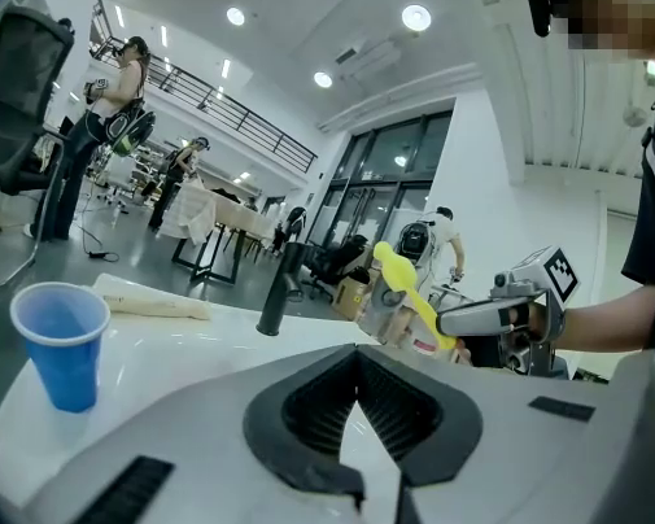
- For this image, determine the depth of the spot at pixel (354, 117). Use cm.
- I'd estimate 481.6 cm.
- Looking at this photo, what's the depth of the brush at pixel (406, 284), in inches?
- The brush at pixel (406, 284) sits about 7.3 in away.
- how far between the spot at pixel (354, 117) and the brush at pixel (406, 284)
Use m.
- About 6.293 m.
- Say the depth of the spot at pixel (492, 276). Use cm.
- Estimated at 178.9 cm.
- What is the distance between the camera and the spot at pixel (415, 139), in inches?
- It's 137.4 in away.
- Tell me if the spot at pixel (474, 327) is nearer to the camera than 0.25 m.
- Yes
